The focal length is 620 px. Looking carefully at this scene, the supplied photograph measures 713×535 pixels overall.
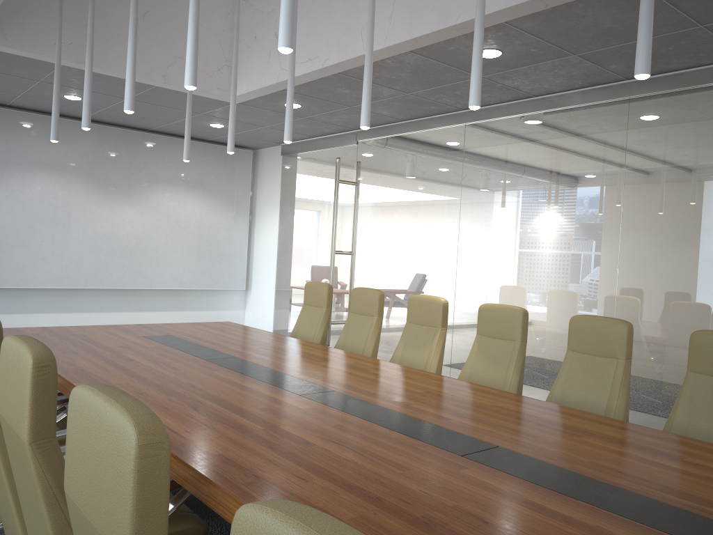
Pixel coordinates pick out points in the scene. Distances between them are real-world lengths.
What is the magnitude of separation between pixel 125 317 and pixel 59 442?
20.5 ft

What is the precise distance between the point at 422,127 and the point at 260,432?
5783mm

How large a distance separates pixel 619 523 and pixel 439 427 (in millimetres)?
1128

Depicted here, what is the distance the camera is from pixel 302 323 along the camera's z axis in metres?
6.63

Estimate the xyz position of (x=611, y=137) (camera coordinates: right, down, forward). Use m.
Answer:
(2.46, -1.25, 5.94)

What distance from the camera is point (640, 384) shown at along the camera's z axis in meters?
5.66

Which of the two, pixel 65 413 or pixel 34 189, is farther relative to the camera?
pixel 34 189

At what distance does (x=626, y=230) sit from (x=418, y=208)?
9.05ft

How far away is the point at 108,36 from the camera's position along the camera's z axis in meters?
6.43

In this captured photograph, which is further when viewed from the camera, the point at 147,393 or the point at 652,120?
the point at 652,120

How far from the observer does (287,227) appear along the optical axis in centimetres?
1024

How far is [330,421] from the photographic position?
306cm

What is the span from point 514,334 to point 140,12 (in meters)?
5.17

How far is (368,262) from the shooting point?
28.3 feet

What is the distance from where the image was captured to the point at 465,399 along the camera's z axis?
370 cm

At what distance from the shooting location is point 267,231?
1077 centimetres

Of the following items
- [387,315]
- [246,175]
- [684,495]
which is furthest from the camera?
[246,175]

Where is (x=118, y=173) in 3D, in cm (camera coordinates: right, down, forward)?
(-366, -145, 950)

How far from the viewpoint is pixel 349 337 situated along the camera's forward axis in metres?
6.00

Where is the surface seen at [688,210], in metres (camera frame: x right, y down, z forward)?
(2.89, -0.49, 5.38)

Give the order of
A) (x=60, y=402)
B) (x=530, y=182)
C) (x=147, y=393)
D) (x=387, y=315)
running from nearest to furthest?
(x=147, y=393), (x=60, y=402), (x=530, y=182), (x=387, y=315)

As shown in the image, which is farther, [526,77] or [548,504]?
[526,77]

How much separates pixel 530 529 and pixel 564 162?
16.5 ft
